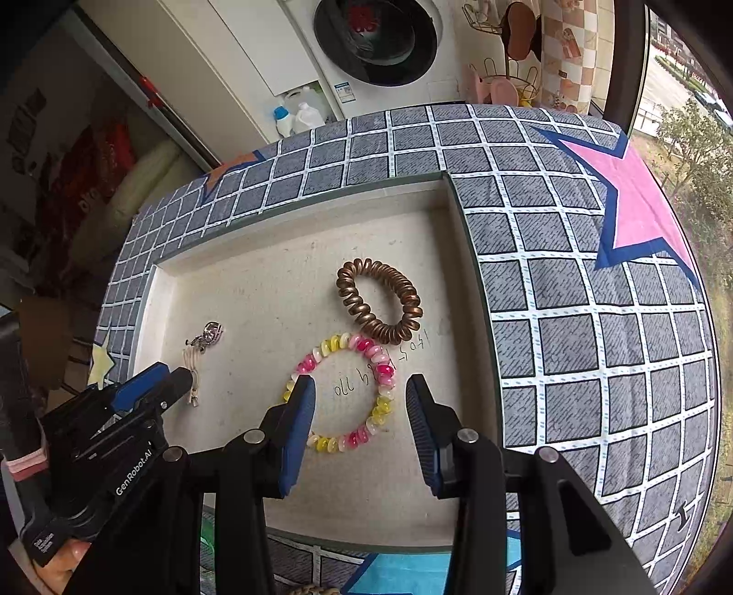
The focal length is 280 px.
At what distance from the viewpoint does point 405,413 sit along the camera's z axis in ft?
0.48

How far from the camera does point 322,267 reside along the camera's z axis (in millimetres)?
199

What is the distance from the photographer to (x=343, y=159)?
0.24 m

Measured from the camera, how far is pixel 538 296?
0.481 ft

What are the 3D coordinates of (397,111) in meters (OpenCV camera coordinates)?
(0.041, -0.210, 0.238)

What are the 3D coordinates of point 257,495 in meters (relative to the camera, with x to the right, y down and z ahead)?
(-0.025, 0.045, 0.056)

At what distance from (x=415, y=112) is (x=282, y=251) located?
0.647ft

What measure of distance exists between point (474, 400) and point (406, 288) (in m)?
0.07

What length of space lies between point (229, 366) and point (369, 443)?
0.390 ft

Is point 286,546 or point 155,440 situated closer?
point 155,440

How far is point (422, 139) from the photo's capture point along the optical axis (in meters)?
0.22

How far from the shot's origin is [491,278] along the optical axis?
0.16m

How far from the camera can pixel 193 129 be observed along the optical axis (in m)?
0.76

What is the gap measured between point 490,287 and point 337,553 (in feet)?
0.63

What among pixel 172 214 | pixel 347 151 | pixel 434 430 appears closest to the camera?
pixel 434 430

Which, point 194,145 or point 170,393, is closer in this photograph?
point 170,393

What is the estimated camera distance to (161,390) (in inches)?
5.41

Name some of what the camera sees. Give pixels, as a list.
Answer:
- bronze spiral hair tie (377, 300)
